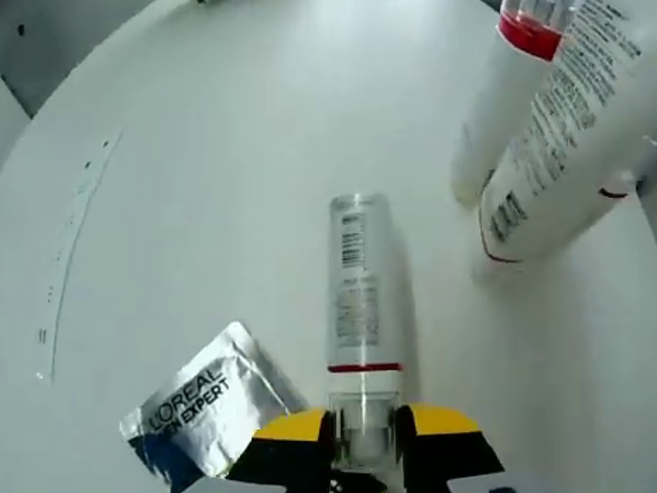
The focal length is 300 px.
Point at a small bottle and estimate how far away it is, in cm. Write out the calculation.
Position in the image: (365, 338)
Edge pixels: (328, 332), (401, 332)
Size in the image = 401 - 328 = 73 px
Real size ≈ 2.9 cm
Depth = focal length · real size / size in the image = 300 · 2.9 / 73 = 11.9 cm
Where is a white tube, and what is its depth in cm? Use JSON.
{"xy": [557, 154], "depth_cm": 7.7}
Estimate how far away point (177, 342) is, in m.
0.16
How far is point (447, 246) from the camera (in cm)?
18.2
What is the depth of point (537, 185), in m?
0.09
